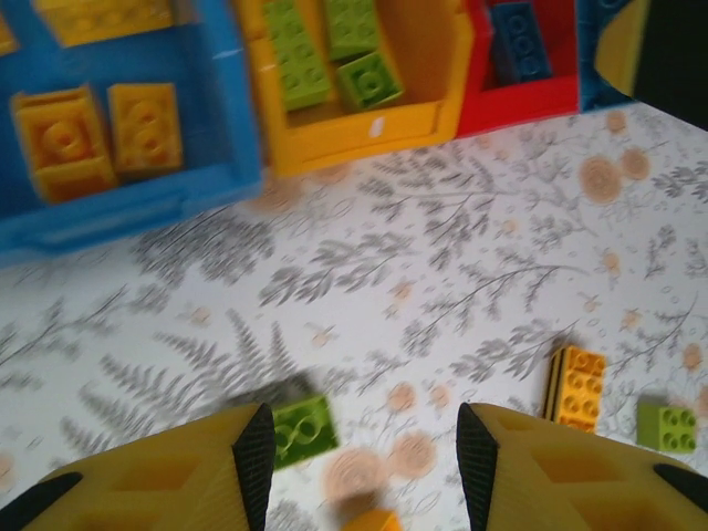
<question>How far off is the orange-yellow studded plastic brick seen at (60,127) from the fingertips in each gripper direction (cm)? Use a full sentence.</question>
<answer>Getting the fingertips onto the orange-yellow studded plastic brick seen at (60,127) requires moving 14.7 cm left, 4.2 cm up and 14.6 cm forward.</answer>
<question>How much distance separates the camera from the lime green studded brick seen at (305,85) (cm)? Use a full sentence.</question>
<answer>The camera sees the lime green studded brick seen at (305,85) at a depth of 26.6 cm.</answer>
<question>Q: fingertip offset to the blue container seen at (35,72) in gripper frame (cm)? Use a full sentence.</question>
<answer>The fingertips will meet the blue container seen at (35,72) after a gripper-frame move of 18.7 cm left, 6.5 cm up and 19.9 cm forward.</answer>
<question>Tell me if the tool tip is pointed at the lime green studded brick seen at (305,85) with no more than 4 cm of miss.</question>
<answer>No.</answer>
